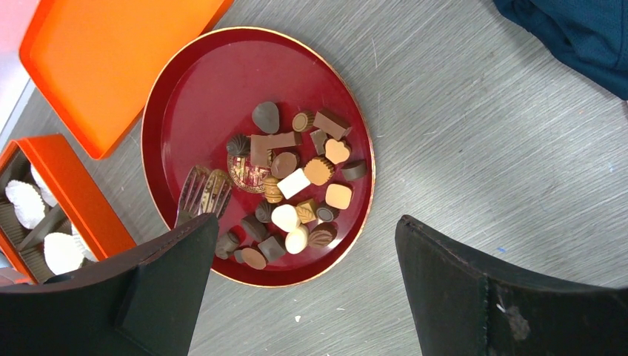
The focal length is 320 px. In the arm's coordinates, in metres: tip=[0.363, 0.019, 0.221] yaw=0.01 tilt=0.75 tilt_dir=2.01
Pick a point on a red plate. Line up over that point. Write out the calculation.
Red plate: at (243, 67)
Where the gripper would land: (373, 163)
Gap right in the image: about -0.153 m
Gap up in the image: about 0.101 m
Image right, in the arm's axes = (cos(yaw), sin(yaw)) = (cos(0.01), sin(0.01)) = (1.000, 0.010)
Image up, in the arm's axes = (-sin(yaw), cos(yaw)) = (-0.010, 1.000)
Move = gap right * image right + gap up * image up = -0.153 * (1.000, 0.010) + 0.101 * (-0.010, 1.000) = (-0.154, 0.099) m
New position = tip + move = (0.363, 0.019) + (-0.154, 0.099) = (0.209, 0.118) m
Distance to move = sqrt((-0.154)^2 + 0.099^2) = 0.183 m
Lined up before the move (within 0.02 m)? 0.183 >= 0.02, so no
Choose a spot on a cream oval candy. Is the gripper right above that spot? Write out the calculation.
Cream oval candy: at (284, 216)
Where the gripper would land: (373, 163)
Gap right in the image: about -0.100 m
Gap up in the image: about -0.067 m
Image right, in the arm's axes = (cos(yaw), sin(yaw)) = (cos(0.01), sin(0.01)) = (1.000, 0.010)
Image up, in the arm's axes = (-sin(yaw), cos(yaw)) = (-0.010, 1.000)
Move = gap right * image right + gap up * image up = -0.100 * (1.000, 0.010) + (-0.067) * (-0.010, 1.000) = (-0.099, -0.068) m
New position = tip + move = (0.363, 0.019) + (-0.099, -0.068) = (0.264, -0.049) m
Distance to move = sqrt((-0.099)^2 + (-0.068)^2) = 0.120 m
Lined up (within 0.02 m)? 0.120 >= 0.02, so no
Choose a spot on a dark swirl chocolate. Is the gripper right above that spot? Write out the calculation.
Dark swirl chocolate: at (238, 144)
Where the gripper would land: (373, 163)
Gap right in the image: about -0.157 m
Gap up in the image: about 0.014 m
Image right, in the arm's axes = (cos(yaw), sin(yaw)) = (cos(0.01), sin(0.01)) = (1.000, 0.010)
Image up, in the arm's axes = (-sin(yaw), cos(yaw)) = (-0.010, 1.000)
Move = gap right * image right + gap up * image up = -0.157 * (1.000, 0.010) + 0.014 * (-0.010, 1.000) = (-0.157, 0.012) m
New position = tip + move = (0.363, 0.019) + (-0.157, 0.012) = (0.206, 0.031) m
Distance to move = sqrt((-0.157)^2 + 0.012^2) = 0.157 m
Lined up (within 0.02 m)? 0.157 >= 0.02, so no
